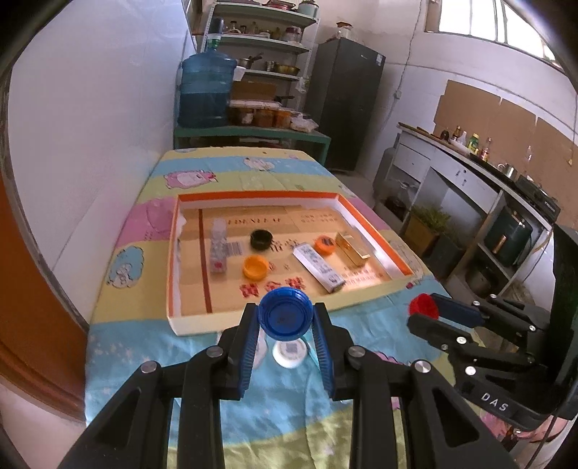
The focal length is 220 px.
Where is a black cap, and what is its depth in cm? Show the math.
Pixel: (261, 238)
Edge pixels: (249, 241), (272, 241)
Size in the image = 272 − 249 = 23 px
Actual size ≈ 3.1 cm
Depth = focal length × actual size / size in the image = 220 × 3.1 / 23 = 29.7 cm
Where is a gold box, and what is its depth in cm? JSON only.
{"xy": [352, 249], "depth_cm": 31.3}
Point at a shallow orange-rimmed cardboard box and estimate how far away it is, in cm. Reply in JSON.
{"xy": [192, 321], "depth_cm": 17.2}
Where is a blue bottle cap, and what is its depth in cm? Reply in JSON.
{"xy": [284, 314], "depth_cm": 12.0}
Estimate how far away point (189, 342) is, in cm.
18.1
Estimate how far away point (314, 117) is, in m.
1.85
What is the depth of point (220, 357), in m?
0.07
